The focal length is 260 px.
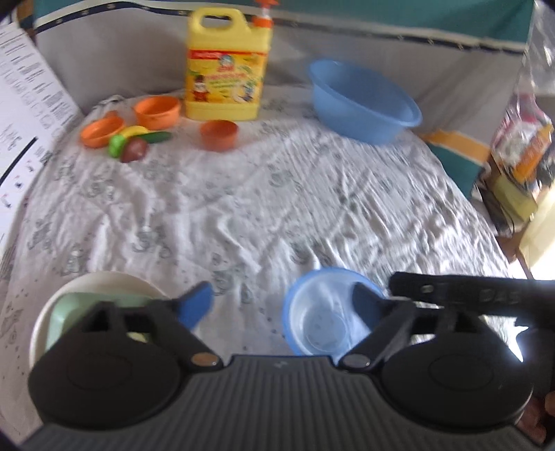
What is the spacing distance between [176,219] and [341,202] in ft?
0.772

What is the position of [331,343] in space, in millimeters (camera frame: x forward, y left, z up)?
(237, -53, -123)

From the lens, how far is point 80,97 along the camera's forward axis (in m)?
0.477

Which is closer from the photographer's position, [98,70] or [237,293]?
[237,293]

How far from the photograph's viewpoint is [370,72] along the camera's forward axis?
56.0cm

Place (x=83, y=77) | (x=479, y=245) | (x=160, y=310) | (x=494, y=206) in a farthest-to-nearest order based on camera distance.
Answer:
(x=494, y=206)
(x=83, y=77)
(x=479, y=245)
(x=160, y=310)

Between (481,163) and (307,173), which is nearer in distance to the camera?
(307,173)

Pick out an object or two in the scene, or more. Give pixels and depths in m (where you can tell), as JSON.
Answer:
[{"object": "clear bowl", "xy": [319, 323]}, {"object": "yellow detergent jug", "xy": [225, 66], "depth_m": 0.394}, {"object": "green dish", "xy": [69, 305], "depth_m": 0.193}, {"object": "blue basin", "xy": [361, 101]}, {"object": "white plate", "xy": [104, 278], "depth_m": 0.218}, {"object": "blue bowl", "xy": [290, 312]}]

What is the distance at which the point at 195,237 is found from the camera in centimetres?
29.1

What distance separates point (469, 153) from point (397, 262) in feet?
1.540

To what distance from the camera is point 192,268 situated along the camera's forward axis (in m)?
0.264

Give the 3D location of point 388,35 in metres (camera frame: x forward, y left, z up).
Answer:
(0.481, -0.275, 0.471)

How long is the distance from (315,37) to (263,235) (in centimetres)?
52.1

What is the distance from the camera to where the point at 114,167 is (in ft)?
1.132

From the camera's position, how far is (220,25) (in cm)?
46.3

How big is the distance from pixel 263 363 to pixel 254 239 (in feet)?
0.812

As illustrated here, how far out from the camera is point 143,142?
14.66 inches

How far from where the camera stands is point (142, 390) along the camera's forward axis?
44 mm
